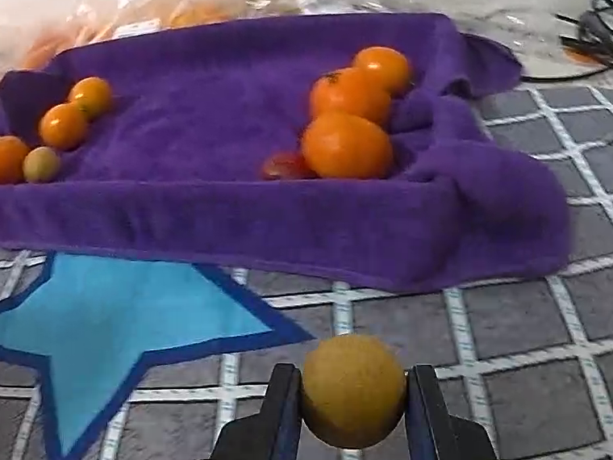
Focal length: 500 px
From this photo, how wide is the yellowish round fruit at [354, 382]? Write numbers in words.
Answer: Two centimetres.
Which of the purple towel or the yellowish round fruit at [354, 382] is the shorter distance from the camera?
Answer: The yellowish round fruit.
